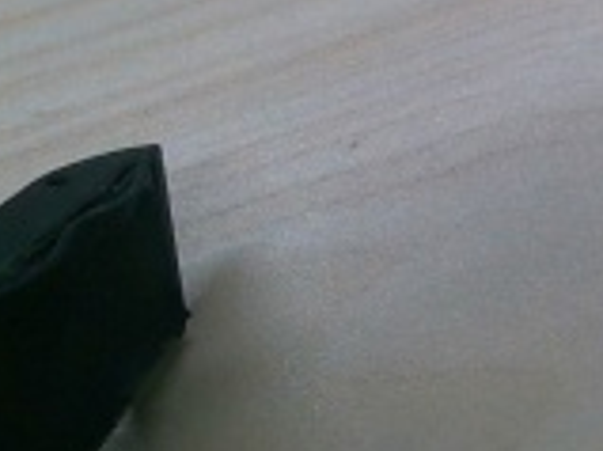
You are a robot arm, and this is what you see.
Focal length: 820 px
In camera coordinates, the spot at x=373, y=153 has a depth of 105 millimetres.
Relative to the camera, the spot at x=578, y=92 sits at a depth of 101 millimetres.
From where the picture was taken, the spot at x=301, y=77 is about 111 millimetres away.
